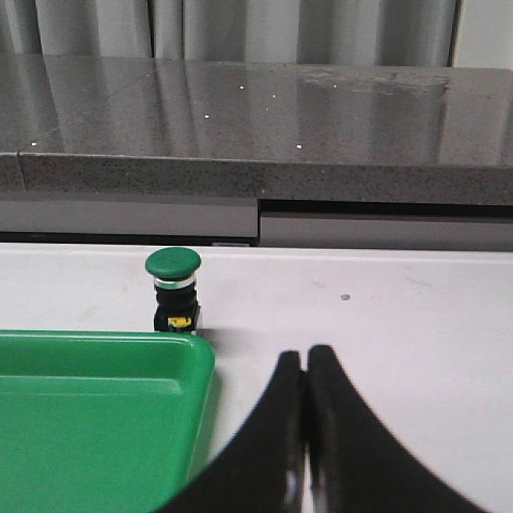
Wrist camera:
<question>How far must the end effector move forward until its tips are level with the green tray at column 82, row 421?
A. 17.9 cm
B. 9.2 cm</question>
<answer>A. 17.9 cm</answer>
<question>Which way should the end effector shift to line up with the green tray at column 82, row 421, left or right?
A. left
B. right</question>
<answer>A. left</answer>
